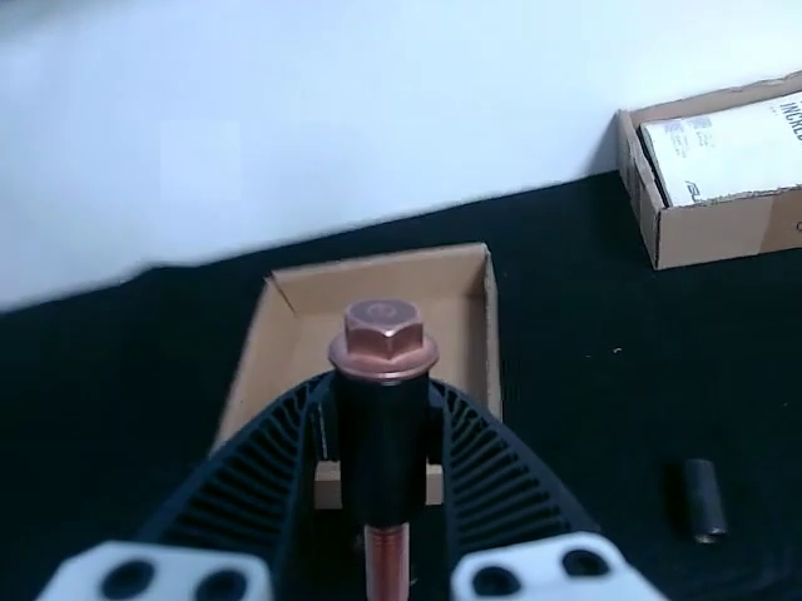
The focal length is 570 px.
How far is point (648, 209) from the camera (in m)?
0.348
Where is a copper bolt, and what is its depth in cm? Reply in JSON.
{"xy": [382, 344], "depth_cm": 11.0}
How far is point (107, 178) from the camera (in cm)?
44.1
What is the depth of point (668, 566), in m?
0.255
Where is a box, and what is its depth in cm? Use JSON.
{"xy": [449, 281], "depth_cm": 38.0}
